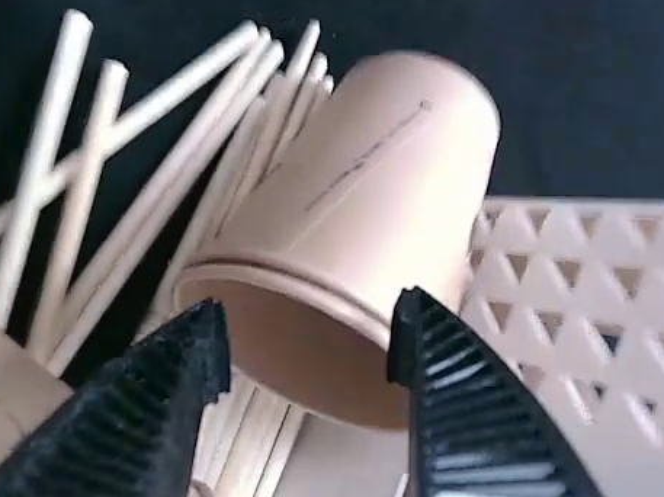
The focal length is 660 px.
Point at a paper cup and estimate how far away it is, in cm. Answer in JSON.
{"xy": [365, 215], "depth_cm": 16.3}
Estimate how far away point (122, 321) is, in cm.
19.3
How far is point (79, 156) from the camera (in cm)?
18.0
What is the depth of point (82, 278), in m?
0.184
